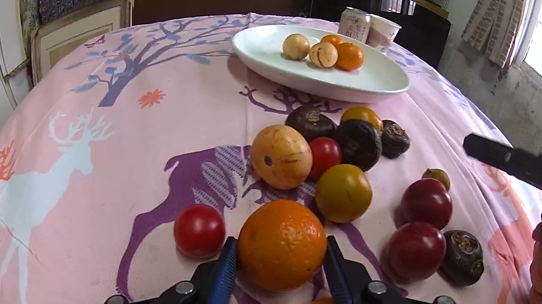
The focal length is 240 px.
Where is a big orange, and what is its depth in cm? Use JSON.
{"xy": [282, 240], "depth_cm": 10.4}
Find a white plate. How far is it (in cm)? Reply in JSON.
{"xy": [378, 78], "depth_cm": 31.3}
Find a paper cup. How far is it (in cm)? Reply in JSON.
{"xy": [383, 31], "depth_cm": 38.7}
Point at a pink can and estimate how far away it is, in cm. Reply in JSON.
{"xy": [355, 22], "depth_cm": 37.6}
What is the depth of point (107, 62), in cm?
28.0
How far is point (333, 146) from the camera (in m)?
0.164
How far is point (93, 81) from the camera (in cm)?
23.7
